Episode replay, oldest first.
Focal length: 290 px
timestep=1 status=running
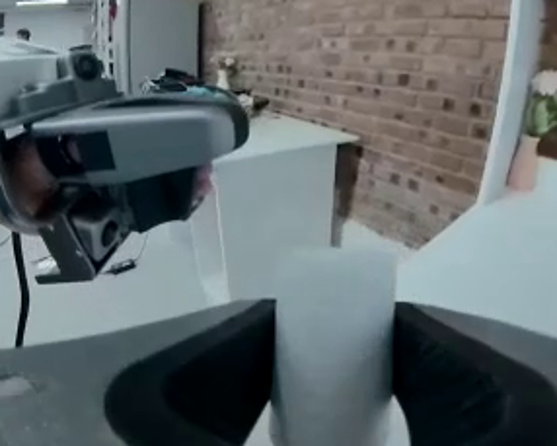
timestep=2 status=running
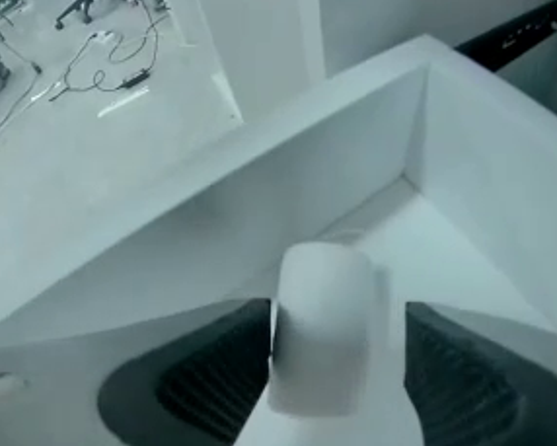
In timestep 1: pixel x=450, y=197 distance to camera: 902 mm.
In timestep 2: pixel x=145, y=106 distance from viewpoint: 1208 mm.
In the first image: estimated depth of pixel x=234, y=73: 1788 mm.
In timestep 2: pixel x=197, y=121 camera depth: 1103 mm.
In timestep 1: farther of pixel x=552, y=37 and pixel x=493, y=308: Pixel x=552, y=37.
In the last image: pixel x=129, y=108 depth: 1227 mm.
